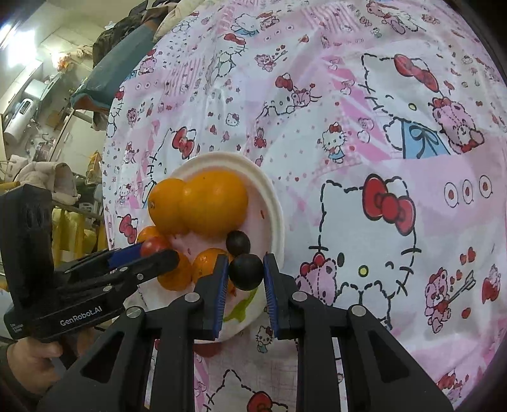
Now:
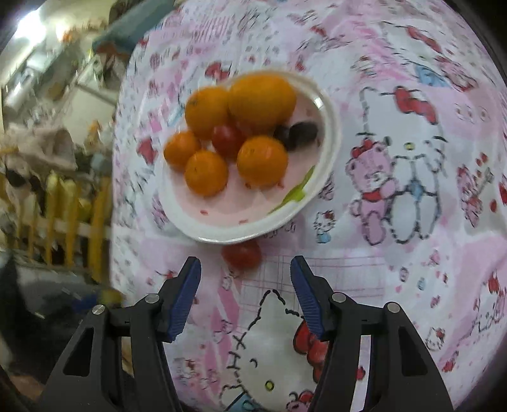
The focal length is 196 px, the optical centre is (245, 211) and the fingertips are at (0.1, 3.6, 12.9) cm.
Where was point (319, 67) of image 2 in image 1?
[280, 143]
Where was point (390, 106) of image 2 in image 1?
[356, 207]
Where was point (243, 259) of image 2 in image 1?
[205, 351]
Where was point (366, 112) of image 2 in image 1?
[322, 220]
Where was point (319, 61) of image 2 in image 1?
[282, 132]
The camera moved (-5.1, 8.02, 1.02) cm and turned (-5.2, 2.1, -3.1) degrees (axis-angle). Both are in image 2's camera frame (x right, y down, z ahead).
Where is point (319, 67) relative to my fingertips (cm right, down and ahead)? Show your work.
In image 1: (280, 143)
Lens distortion: too large to triangulate
Estimated depth ≈ 16.3 cm
Right of the camera ≈ 8.2 cm
Down from the camera ≈ -15.9 cm
Offset = (right, down, depth) − fingertips = (8.2, -15.9, 16.3) − (0.1, 3.6, 12.9) = (8.1, -19.5, 3.4) cm
Between the fingers? no
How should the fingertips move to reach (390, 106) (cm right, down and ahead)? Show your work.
In image 1: (356, 207)
Lens distortion: too large to triangulate
Estimated depth ≈ 11.4 cm
Right of the camera ≈ 12.4 cm
Down from the camera ≈ -9.0 cm
Offset = (right, down, depth) − fingertips = (12.4, -9.0, 11.4) − (0.1, 3.6, 12.9) = (12.3, -12.6, -1.5) cm
Between the fingers? no
